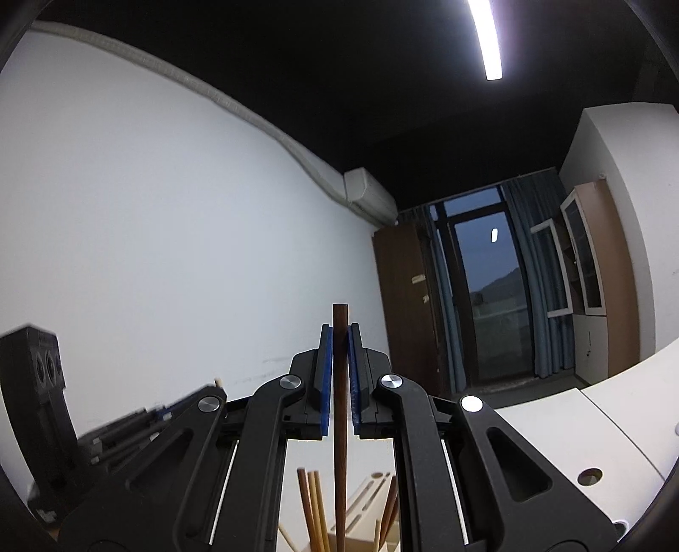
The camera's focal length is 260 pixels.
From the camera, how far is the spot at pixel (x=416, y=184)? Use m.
3.028
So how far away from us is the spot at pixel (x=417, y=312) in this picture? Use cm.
213.5
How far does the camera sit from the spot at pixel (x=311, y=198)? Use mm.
1780
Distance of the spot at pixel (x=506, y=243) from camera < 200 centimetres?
No.
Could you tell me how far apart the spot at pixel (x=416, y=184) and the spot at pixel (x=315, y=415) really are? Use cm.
329.5
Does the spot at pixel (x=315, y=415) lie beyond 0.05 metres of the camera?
Yes.
